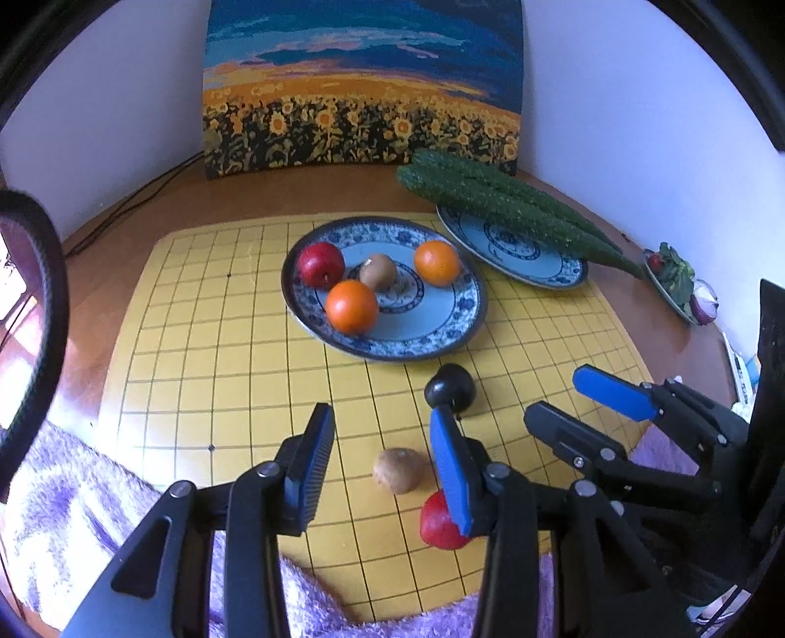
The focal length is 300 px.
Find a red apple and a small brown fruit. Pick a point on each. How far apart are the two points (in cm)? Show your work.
Red apple: pixel (320, 262), depth ≈ 19.0 cm
Small brown fruit: pixel (399, 468), depth ≈ 12.7 cm
Gap across the image ≈ 11.8 cm
Depth gap = 19.0 − 12.7 = 6.3 cm
Distance = √(gap across the image² + depth gap²) = √(11.8² + 6.3²) = 13.4 cm
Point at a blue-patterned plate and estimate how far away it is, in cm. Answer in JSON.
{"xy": [423, 322], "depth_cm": 20.3}
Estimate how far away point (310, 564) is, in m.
0.111
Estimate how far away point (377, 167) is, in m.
0.372
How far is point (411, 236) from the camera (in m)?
0.254
